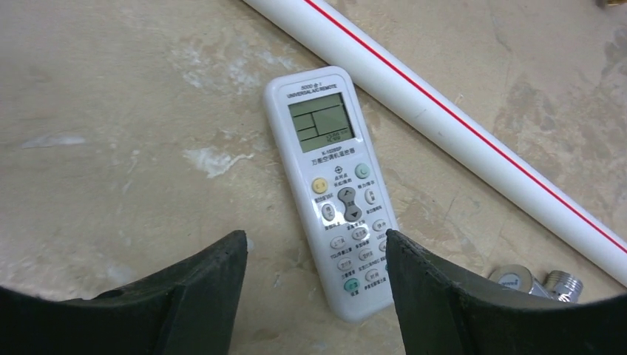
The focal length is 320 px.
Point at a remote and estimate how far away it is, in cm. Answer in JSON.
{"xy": [310, 97], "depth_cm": 16.5}
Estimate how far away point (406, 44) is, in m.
0.210
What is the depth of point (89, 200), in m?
0.149
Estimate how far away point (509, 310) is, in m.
0.053
